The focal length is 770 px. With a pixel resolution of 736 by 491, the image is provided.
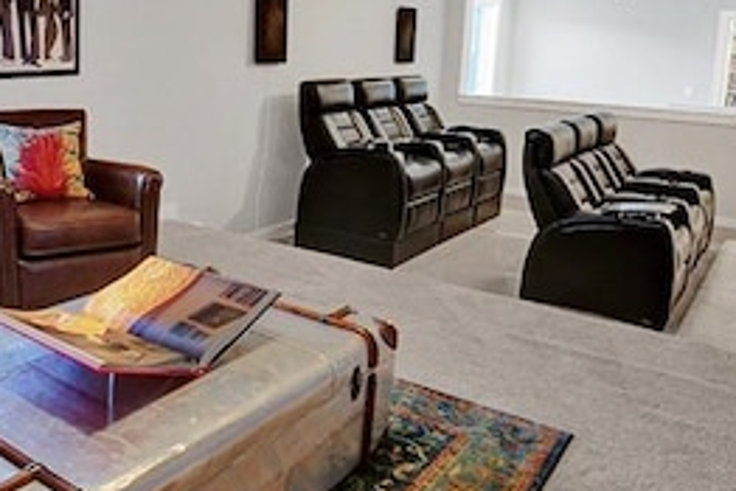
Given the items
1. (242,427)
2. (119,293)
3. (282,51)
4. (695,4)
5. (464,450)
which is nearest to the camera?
(242,427)

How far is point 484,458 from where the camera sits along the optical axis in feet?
8.26

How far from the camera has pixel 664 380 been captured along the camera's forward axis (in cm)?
325

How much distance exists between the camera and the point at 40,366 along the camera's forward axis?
1.78 meters

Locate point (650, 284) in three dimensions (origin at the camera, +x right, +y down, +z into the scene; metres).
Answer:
(1.28, 0.15, 4.29)

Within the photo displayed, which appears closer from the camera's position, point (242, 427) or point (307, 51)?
point (242, 427)

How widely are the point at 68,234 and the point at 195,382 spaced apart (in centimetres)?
166

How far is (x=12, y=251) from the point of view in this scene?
306 centimetres

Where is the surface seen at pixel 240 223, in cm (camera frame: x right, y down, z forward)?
(-97, -17, 573)

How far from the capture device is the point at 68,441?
1491 millimetres

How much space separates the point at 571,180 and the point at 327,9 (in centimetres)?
260

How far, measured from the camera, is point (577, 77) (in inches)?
413

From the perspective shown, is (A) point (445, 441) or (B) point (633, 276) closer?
(A) point (445, 441)

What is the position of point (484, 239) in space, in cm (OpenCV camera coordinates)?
(81, -8, 640)

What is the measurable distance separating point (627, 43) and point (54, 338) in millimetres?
9547

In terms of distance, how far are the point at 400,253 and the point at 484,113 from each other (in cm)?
320

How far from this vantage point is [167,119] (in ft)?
15.7

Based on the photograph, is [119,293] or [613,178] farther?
[613,178]

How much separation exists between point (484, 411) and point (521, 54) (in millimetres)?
8596

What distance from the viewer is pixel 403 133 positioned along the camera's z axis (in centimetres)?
664

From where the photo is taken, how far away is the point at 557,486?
245cm

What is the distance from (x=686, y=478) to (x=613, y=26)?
8475mm

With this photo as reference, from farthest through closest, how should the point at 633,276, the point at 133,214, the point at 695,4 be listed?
the point at 695,4 → the point at 633,276 → the point at 133,214
